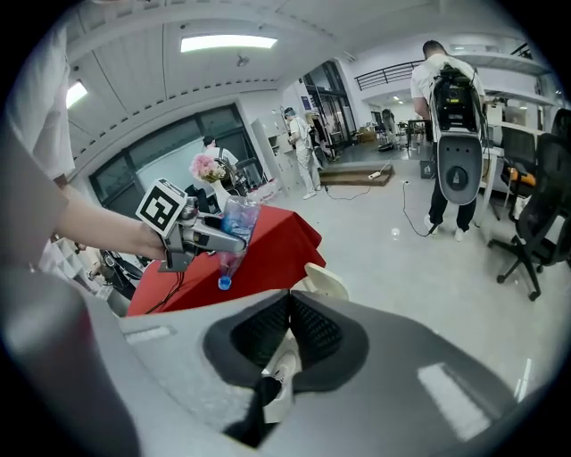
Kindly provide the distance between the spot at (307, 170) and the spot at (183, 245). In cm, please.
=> 260.4 centimeters
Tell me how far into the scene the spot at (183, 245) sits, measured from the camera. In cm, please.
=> 18.9 centimeters
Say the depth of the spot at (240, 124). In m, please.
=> 2.817 meters
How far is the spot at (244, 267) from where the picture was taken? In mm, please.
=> 387 millimeters
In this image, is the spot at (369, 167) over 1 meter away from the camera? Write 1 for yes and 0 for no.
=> 1
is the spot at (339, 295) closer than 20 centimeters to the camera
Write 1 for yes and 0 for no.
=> 0
